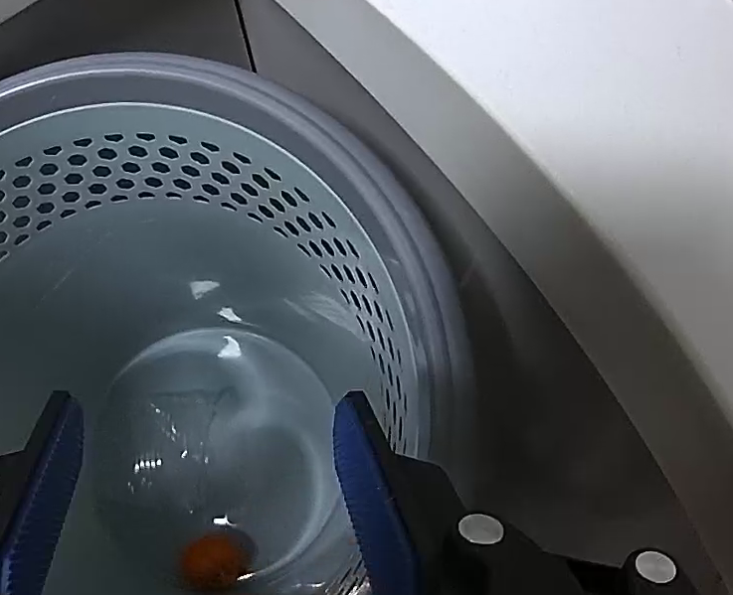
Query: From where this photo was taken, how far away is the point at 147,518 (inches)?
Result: 14.7
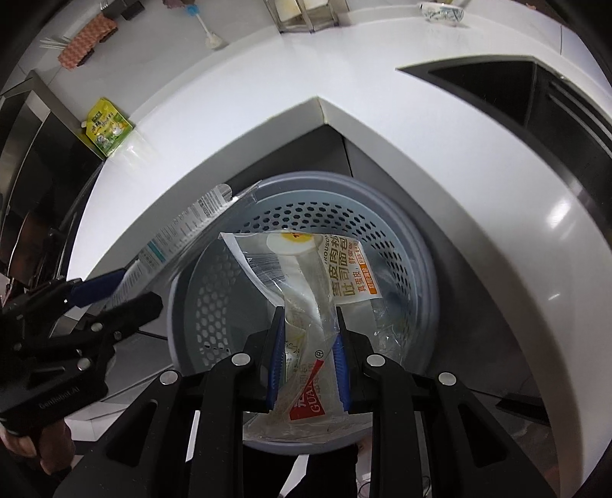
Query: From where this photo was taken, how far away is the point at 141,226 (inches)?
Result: 7.7
